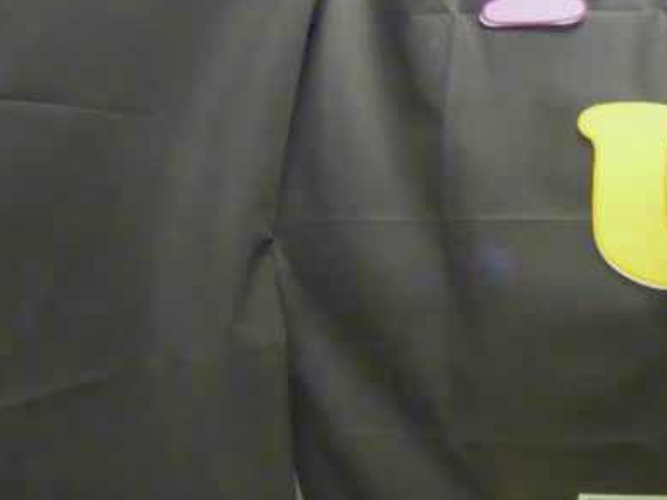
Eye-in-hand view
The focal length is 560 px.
[request] Measure the straight-line distance from the surface at (343, 259) to the surface at (335, 430). Answer in mm. Tell me briefly.
[reply] Close to 328 millimeters.
[request] which one is more distant the surface at (343, 259) or the surface at (666, 161)
Tell me briefly.
[reply] The surface at (343, 259) is farther.
[request] depth from camera for the surface at (557, 114)
Answer in mm. Tell me briefly.
[reply] Estimated at 796 millimeters.
[request] Which of these two is further from the camera: the surface at (317, 337), the surface at (169, 290)? Tell me briefly.
[reply] My answer is the surface at (317, 337).
[request] depth from camera for the surface at (323, 416)
Answer in mm. Tell me briefly.
[reply] 937 millimeters, roughly.
